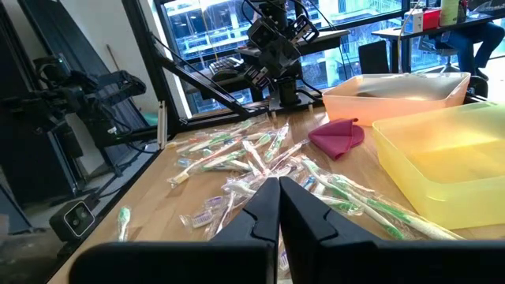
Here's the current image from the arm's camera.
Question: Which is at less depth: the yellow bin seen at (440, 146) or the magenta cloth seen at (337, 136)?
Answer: the yellow bin

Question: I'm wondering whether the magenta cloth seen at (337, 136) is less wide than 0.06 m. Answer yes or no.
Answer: no

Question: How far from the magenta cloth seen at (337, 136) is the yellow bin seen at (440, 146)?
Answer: 17.1 cm

